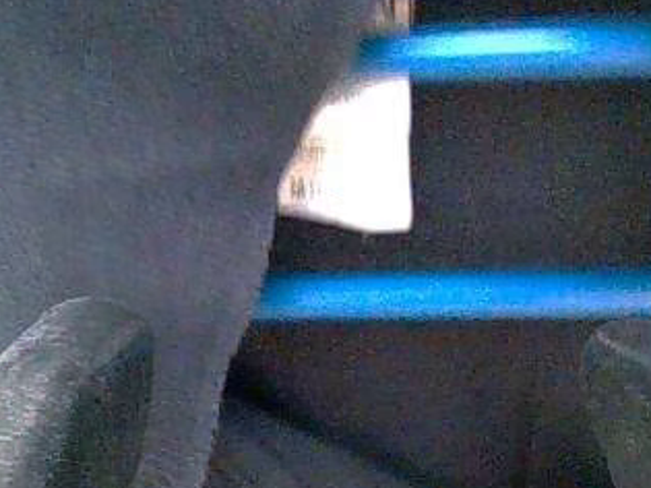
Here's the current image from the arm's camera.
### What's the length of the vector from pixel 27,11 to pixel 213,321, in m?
They're about 0.044 metres apart.

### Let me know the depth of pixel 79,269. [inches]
4.2 inches from the camera.

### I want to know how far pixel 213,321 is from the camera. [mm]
I'd say 109 millimetres.

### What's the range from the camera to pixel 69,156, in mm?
100 millimetres from the camera.

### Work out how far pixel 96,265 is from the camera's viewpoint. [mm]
It's about 107 millimetres away.

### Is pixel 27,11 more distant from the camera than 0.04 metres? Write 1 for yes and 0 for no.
1

